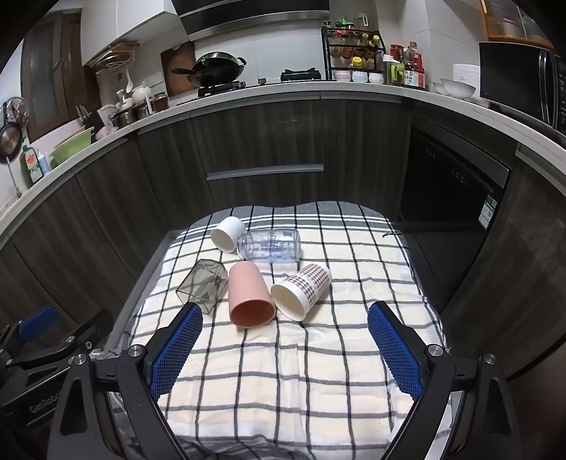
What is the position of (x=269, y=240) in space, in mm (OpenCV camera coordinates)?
(-26, 21, 440)

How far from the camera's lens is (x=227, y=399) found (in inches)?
9.79

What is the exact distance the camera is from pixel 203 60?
0.804 m

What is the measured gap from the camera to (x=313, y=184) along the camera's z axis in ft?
3.575

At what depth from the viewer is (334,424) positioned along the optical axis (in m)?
0.206

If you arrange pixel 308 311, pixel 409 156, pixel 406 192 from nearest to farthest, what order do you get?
pixel 308 311, pixel 409 156, pixel 406 192

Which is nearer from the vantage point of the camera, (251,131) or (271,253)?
(271,253)

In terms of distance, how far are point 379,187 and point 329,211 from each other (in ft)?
1.969

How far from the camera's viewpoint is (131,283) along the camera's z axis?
0.963 m

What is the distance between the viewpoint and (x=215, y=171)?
108.3 cm

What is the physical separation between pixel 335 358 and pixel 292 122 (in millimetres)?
913

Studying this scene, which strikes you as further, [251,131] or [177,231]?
[177,231]

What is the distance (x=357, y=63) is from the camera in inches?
36.78

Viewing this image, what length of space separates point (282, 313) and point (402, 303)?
0.222 m

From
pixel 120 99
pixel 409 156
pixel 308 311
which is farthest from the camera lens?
pixel 120 99

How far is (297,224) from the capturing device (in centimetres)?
57.2

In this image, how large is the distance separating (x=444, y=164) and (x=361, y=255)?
48.9cm

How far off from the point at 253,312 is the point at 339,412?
0.218 metres

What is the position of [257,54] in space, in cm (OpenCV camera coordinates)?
(-17.0, -116.1, 112.0)

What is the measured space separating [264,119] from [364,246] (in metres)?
0.729

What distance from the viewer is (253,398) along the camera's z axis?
9.84 inches

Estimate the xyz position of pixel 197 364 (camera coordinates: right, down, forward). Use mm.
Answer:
(-142, 219, 297)
